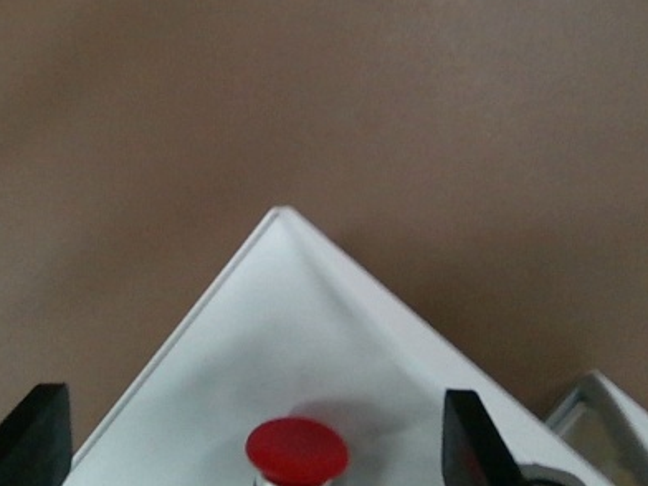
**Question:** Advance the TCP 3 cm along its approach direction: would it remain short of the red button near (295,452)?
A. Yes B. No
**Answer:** A

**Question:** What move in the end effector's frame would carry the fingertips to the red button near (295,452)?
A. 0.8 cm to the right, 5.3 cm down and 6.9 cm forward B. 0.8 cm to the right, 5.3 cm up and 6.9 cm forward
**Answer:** A

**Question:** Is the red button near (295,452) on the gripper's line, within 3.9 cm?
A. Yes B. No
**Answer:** B

